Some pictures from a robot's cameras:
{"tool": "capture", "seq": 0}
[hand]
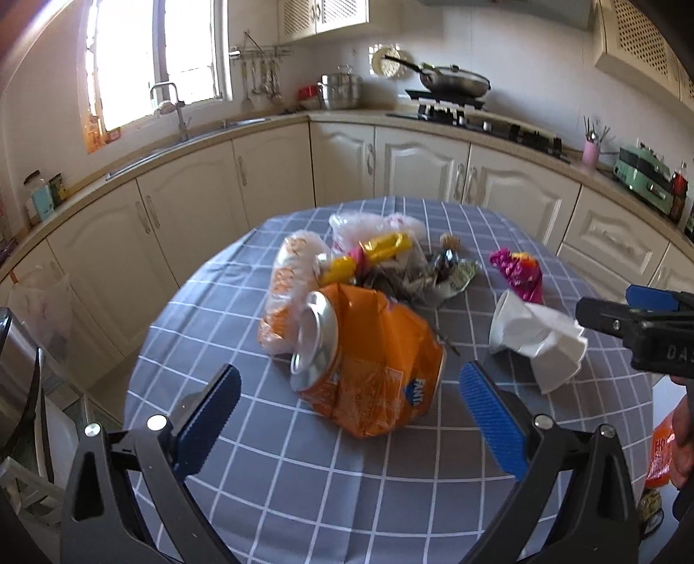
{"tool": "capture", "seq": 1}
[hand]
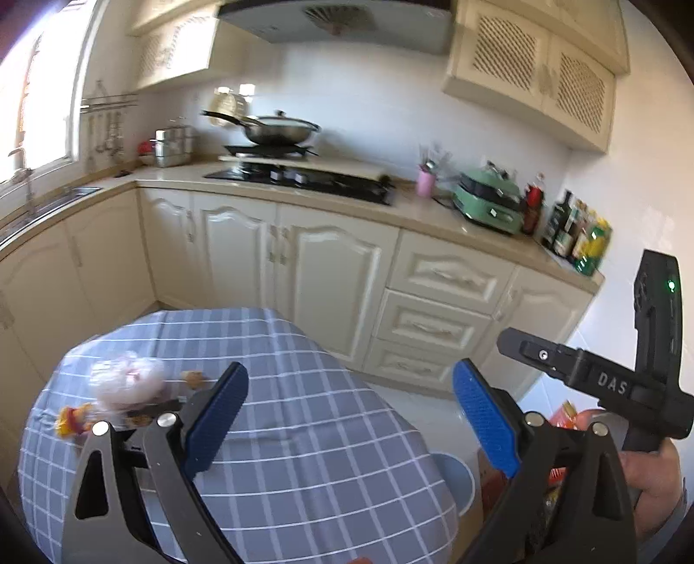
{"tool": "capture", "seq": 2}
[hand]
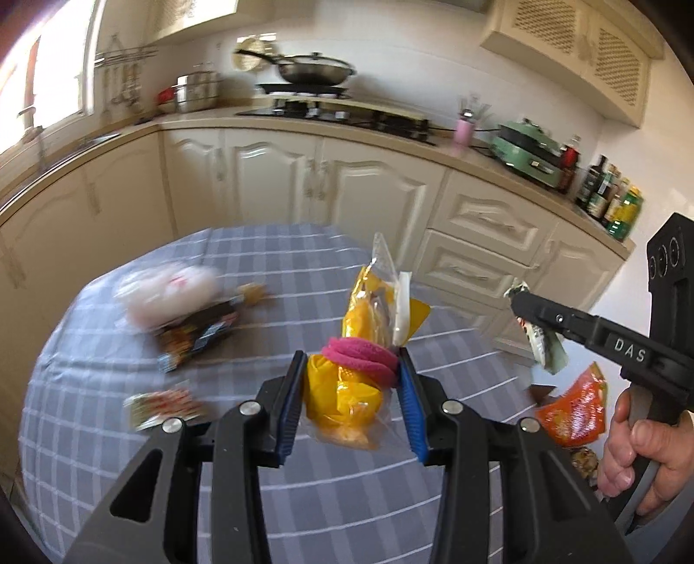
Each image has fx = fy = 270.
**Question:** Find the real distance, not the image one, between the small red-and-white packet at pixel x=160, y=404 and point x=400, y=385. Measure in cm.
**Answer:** 19.6

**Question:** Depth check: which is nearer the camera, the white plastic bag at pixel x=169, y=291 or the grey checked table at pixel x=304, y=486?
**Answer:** grey checked table

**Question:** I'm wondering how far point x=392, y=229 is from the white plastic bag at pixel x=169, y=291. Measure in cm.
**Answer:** 77.6

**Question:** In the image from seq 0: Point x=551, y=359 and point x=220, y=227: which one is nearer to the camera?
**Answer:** point x=551, y=359

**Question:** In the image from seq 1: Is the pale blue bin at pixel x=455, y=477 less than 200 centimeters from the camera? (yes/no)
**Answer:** Yes

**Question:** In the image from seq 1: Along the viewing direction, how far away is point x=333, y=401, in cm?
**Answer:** 31.2

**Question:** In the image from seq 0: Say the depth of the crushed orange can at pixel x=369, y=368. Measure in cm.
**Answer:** 15.7

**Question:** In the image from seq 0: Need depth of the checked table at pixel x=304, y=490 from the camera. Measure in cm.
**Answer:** 13.0

